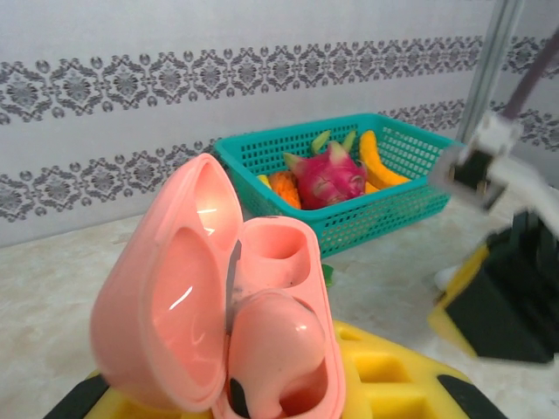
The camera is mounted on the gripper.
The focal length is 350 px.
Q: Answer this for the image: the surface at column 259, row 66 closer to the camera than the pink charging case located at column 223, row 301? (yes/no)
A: No.
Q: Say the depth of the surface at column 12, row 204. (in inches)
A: 18.3 in.
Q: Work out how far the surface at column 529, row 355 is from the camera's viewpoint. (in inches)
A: 7.3 in.
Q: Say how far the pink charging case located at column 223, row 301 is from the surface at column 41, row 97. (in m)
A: 0.483 m.
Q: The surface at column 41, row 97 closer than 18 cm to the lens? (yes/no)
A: No.
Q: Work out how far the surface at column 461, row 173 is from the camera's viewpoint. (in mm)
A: 195 mm.
